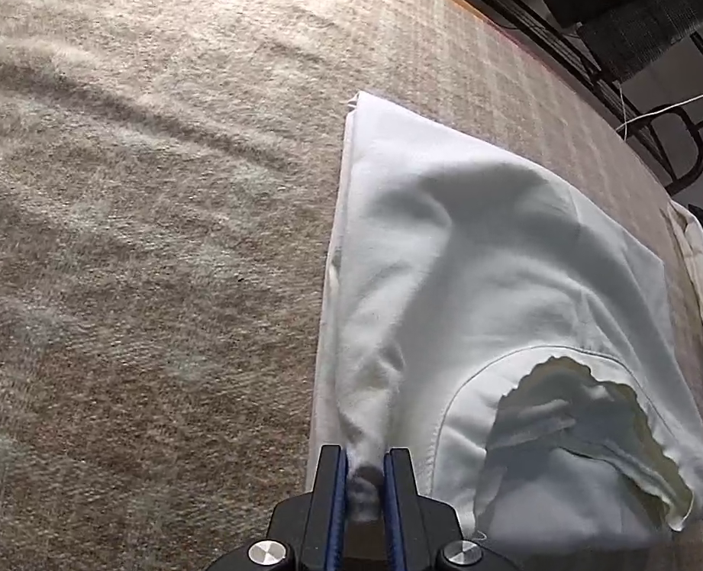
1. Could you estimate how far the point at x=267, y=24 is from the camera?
about 0.233 m
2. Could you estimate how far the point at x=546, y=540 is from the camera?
about 0.148 m
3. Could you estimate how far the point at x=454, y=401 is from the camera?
about 0.137 m
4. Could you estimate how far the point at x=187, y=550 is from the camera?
about 0.109 m
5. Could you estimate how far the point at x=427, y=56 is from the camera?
about 0.303 m
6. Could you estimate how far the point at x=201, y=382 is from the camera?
about 0.134 m
